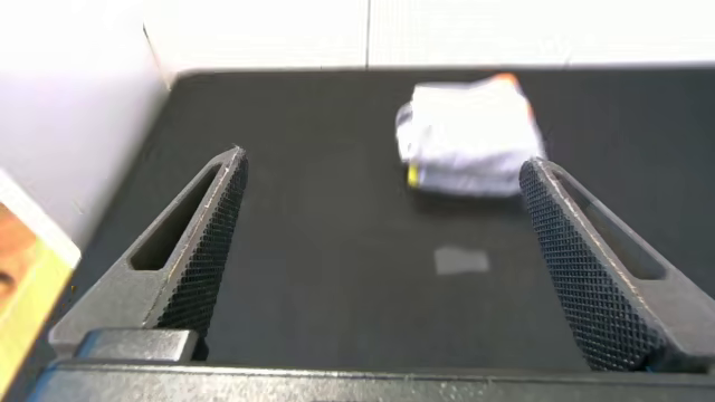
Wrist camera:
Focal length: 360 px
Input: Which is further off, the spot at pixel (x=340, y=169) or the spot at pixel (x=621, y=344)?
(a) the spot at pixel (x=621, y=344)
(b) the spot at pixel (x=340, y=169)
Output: (b)
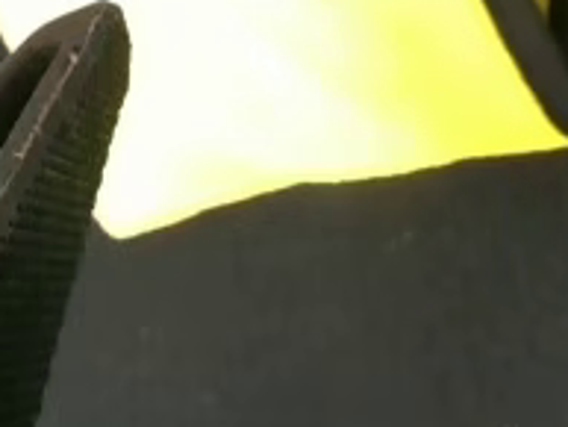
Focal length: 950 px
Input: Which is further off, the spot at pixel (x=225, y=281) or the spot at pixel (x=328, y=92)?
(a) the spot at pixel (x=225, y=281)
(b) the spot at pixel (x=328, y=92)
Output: (a)
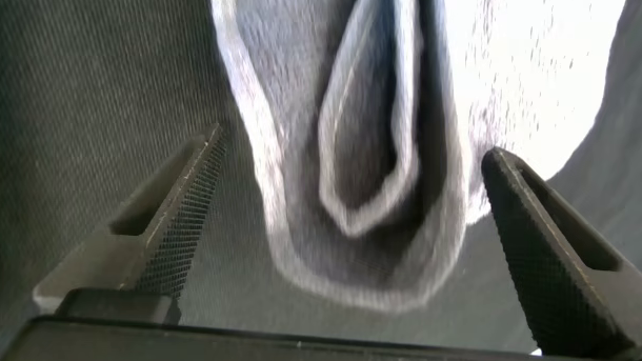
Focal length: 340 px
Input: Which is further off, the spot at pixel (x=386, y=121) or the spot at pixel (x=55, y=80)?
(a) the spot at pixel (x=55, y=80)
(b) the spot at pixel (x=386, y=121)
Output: (b)
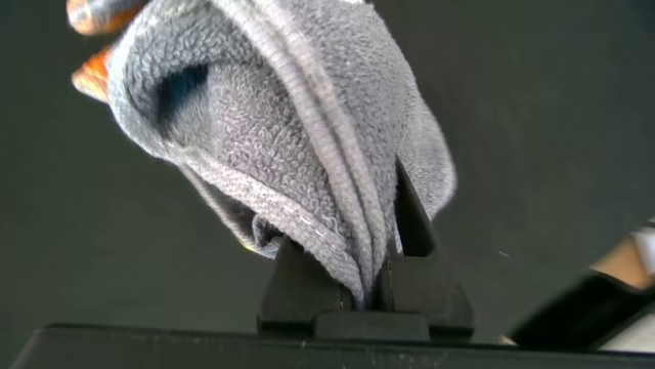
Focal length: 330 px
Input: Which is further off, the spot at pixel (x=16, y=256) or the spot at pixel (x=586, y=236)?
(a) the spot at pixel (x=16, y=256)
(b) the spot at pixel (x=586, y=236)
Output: (b)
